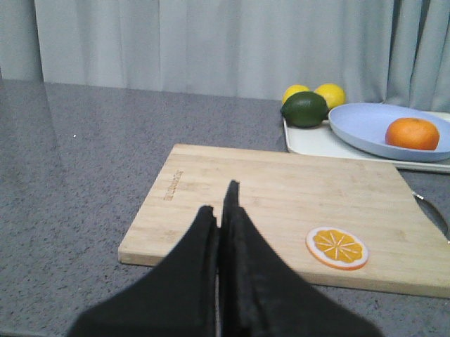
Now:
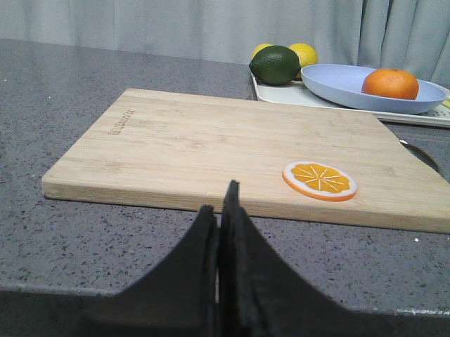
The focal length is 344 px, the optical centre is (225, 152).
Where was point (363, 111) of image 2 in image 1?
[384, 162]
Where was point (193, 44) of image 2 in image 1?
[229, 84]
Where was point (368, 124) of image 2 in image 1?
[388, 178]
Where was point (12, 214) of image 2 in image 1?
[98, 278]
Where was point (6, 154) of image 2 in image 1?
[87, 219]
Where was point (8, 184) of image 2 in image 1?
[92, 250]
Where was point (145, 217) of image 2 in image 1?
hidden
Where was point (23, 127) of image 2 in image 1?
[96, 189]
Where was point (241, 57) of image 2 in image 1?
[274, 93]
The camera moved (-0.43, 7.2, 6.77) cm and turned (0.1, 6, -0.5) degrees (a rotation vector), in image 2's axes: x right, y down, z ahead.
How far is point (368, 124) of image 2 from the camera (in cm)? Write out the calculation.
Match in image 1: (388, 178)
Lens distortion: small
Without the rotation = (388, 178) rotated by (-0.1, -6, 0.5) degrees = (346, 179)
Parallax in y = 179 - 124 = 55 px
Pixels from centre = 179 - 152 = 27 px
Depth = (focal length × move down - pixels from centre × move ahead) / parallax = (344 × 7.2 - 27 × 6.77) / 55 = (2476.8 - 182.79) / 55 = 2294.01 / 55 = 41.7 cm
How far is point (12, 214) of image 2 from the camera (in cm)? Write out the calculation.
Match in image 1: (98, 278)
Lens distortion: small
Without the rotation = (98, 278) rotated by (-0.1, -6, 0.5) degrees = (54, 283)
Parallax in y = 283 - 214 = 69 px
Pixels from centre = 283 - 152 = 131 px
Depth = (focal length × move down - pixels from centre × move ahead) / parallax = (344 × 7.2 - 131 × 6.77) / 69 = (2476.8 - 886.87) / 69 = 1589.93 / 69 = 23.0 cm
